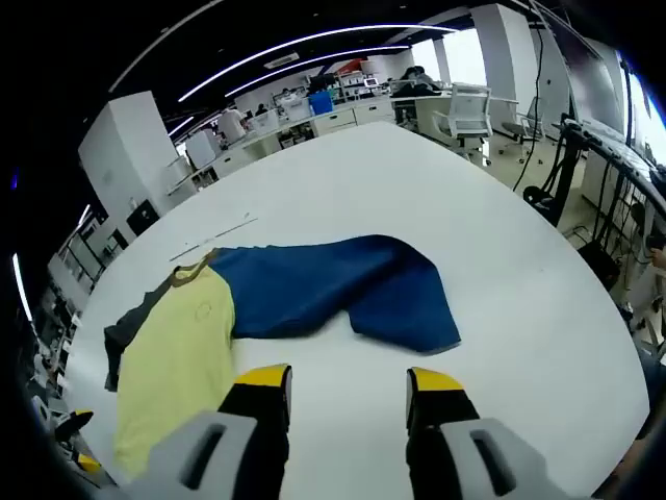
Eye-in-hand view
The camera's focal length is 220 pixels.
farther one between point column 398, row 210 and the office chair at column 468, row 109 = the office chair at column 468, row 109
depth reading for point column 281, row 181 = 21.2 inches
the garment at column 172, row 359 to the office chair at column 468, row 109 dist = 99.1 inches
